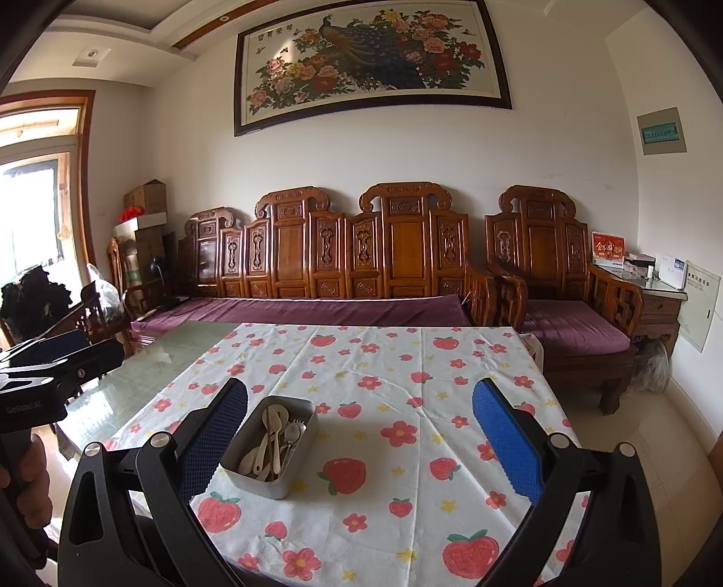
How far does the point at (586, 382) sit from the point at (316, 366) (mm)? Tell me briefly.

Around 1100 millimetres.

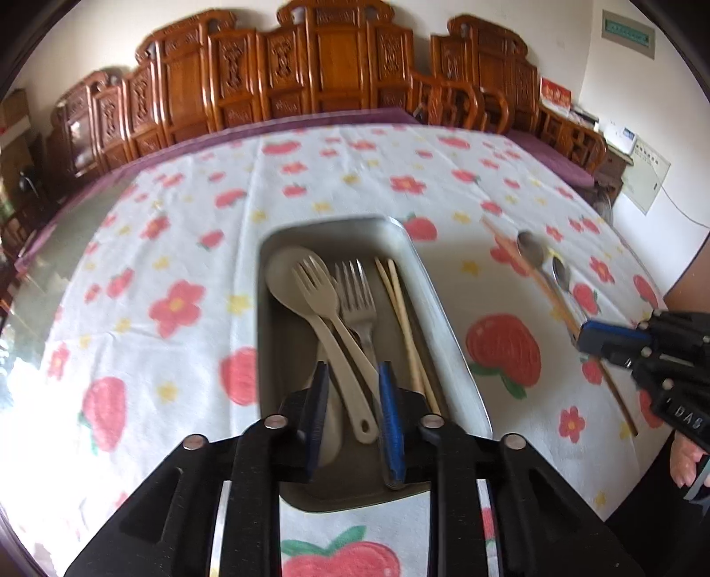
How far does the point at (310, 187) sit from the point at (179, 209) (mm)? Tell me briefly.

Around 211 millimetres.

